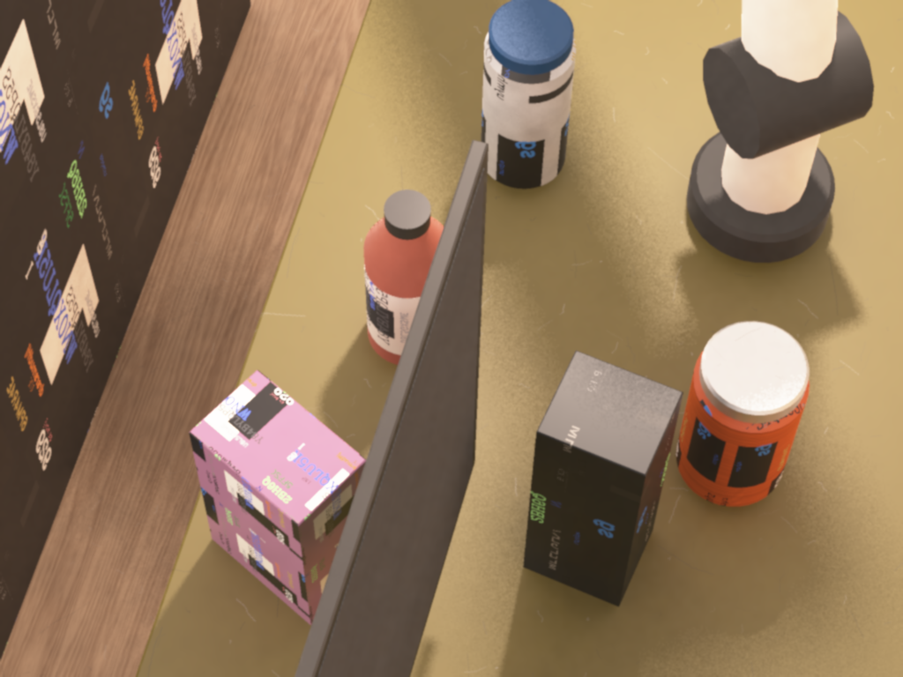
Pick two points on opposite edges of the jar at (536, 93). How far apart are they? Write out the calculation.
Physical size ≈ 6.1 cm
Endpoints: (482, 92), (570, 95)
Size in the image = √((570 − 482)² + (95 − 92)²) = 88 px
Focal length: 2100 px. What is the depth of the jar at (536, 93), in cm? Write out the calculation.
Distance from the camera = focal length × physical size / size in the image = 2100 × 6.1 / 88 = 145.6 cm
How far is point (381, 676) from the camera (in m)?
1.088
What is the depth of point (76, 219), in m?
2.163
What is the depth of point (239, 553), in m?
1.359
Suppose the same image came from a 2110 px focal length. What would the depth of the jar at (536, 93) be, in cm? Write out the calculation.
Distance from the camera = focal length × physical size / size in the image = 2110 × 6.1 / 88 = 146.3 cm
